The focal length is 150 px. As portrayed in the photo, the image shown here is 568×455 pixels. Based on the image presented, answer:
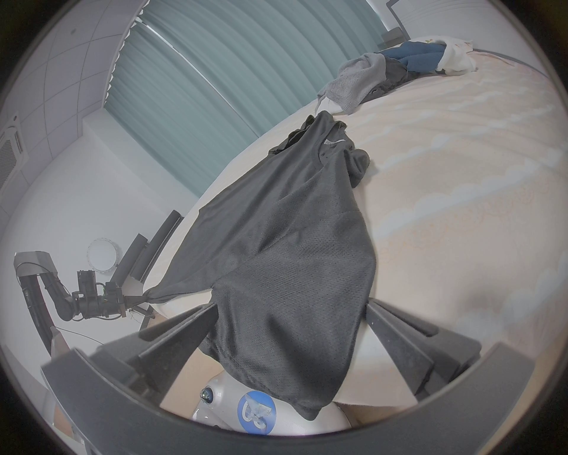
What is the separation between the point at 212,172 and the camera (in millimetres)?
2079

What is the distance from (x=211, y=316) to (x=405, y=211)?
148mm

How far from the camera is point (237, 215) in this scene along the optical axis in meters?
0.279

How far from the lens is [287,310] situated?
0.101 metres

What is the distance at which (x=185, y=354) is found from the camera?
53 millimetres

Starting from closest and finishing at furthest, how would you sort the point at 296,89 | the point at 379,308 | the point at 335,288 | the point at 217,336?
1. the point at 379,308
2. the point at 335,288
3. the point at 217,336
4. the point at 296,89

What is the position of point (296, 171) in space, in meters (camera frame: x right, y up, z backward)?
(0.021, 0.088, -0.232)

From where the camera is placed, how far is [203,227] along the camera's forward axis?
394 millimetres

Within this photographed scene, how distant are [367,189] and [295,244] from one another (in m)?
0.085

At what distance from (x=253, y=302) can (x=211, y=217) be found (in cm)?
34.9

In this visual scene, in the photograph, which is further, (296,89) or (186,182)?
(186,182)

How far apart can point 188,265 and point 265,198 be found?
22.7cm

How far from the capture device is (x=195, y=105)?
1.332 metres

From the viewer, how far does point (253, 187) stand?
325 millimetres

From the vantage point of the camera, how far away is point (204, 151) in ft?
5.955

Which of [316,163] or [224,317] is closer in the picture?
[224,317]

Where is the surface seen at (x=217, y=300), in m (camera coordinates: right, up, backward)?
(-0.073, -0.081, -0.153)

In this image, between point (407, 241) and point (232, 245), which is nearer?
point (407, 241)

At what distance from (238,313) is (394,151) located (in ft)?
0.754

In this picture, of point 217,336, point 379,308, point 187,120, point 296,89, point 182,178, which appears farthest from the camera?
point 182,178

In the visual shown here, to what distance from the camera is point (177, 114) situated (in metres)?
1.390

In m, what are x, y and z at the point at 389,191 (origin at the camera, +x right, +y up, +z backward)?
(0.090, 0.031, -0.113)

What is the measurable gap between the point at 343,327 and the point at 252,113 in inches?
74.03
